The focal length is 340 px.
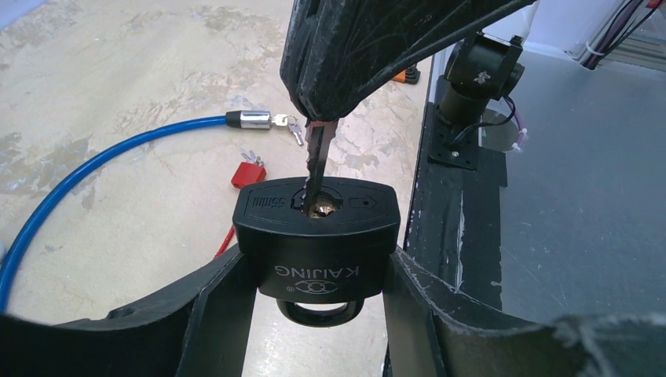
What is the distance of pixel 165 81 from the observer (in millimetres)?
520

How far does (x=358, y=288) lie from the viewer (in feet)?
0.40

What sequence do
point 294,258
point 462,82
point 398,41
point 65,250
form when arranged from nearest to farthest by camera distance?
point 398,41 → point 294,258 → point 65,250 → point 462,82

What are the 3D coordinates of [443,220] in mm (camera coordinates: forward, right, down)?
(423, 132, 36)

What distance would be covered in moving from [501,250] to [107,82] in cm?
60.4

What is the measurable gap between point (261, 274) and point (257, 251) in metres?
0.01

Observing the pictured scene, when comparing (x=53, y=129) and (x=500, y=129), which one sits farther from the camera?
(x=500, y=129)

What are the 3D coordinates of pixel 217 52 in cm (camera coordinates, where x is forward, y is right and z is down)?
(57.4, -20.7, -23.8)

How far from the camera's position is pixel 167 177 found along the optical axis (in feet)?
1.38

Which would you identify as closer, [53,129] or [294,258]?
[294,258]

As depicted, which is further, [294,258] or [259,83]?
[259,83]

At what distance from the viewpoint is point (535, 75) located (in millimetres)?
620

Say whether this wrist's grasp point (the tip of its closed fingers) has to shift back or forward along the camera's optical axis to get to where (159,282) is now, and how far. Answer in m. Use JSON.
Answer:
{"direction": "forward", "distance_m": 0.199}

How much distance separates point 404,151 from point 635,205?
329mm

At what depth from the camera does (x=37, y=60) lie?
20.39 inches

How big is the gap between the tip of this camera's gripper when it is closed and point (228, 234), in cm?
26.2

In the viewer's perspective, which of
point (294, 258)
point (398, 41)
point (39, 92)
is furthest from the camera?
point (39, 92)

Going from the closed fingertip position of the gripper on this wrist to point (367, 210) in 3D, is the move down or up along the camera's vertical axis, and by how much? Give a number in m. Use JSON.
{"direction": "up", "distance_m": 0.018}

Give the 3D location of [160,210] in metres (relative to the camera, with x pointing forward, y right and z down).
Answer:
(0.394, -0.209, 0.023)

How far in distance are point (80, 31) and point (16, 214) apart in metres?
0.37

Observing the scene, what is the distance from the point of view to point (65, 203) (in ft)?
1.27

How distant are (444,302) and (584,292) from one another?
1.335 ft

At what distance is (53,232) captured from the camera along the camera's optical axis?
14.39 inches

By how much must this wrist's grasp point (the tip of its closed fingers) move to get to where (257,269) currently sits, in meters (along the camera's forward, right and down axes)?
(-0.026, -0.022, 0.004)

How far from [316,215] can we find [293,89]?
0.146ft

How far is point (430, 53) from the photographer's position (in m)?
0.09

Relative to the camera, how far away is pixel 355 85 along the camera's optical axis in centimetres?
8.8
